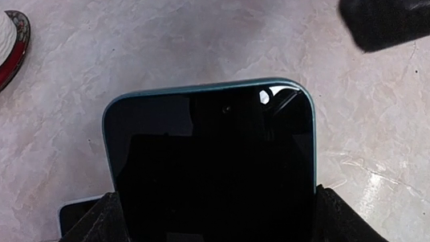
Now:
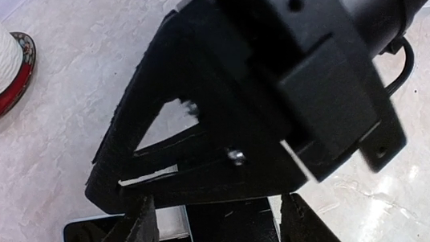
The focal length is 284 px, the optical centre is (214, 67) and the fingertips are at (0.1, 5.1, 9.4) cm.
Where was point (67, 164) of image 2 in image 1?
[64, 143]
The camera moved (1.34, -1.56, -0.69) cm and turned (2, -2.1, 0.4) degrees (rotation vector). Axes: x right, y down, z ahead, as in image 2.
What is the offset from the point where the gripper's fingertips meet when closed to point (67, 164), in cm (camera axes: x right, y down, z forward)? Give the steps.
In image 1: (64, 143)
Lens distortion: too large to triangulate
Estimated depth ≈ 25.4 cm
Right of the camera ≈ -15.2 cm
Down from the camera ≈ 10.0 cm
From the fingertips = (right, down, depth) - fingertips = (-15.2, 10.0, 25.4) - (0.1, 5.1, 9.4) = (-15.3, 4.9, 16.0) cm
Would the fingertips close on that exact spot? no
